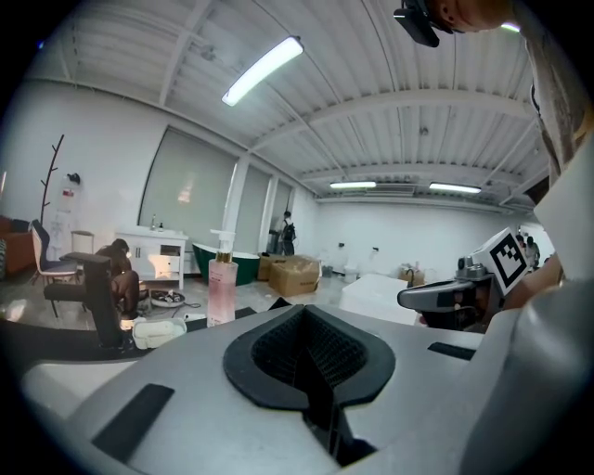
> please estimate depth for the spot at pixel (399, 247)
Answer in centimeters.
371 centimeters
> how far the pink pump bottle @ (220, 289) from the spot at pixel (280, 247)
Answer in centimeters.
339 centimeters
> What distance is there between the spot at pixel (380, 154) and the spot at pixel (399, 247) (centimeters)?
269 centimeters
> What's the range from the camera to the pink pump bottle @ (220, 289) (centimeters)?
28 centimeters
